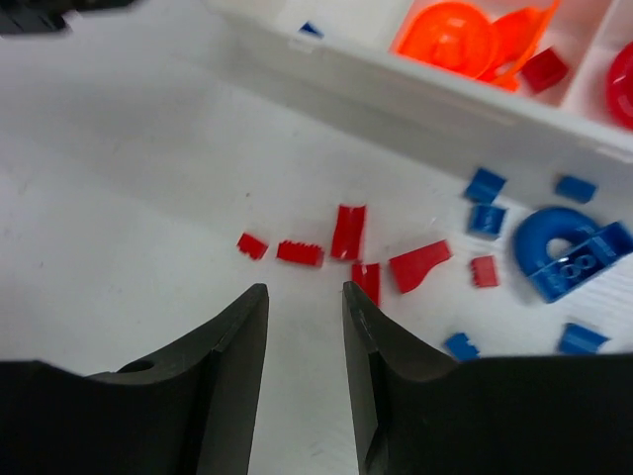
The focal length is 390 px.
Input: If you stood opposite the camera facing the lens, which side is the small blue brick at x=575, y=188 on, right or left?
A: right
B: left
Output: B
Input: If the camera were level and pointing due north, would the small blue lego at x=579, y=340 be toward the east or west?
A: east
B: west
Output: A
